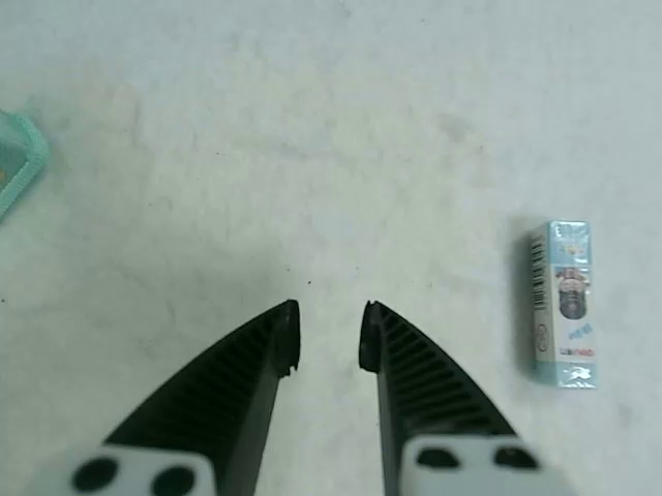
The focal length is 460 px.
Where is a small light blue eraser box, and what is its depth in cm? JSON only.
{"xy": [562, 262], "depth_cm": 16.9}
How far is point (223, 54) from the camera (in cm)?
20.0
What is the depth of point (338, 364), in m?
0.175
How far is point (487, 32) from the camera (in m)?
0.203
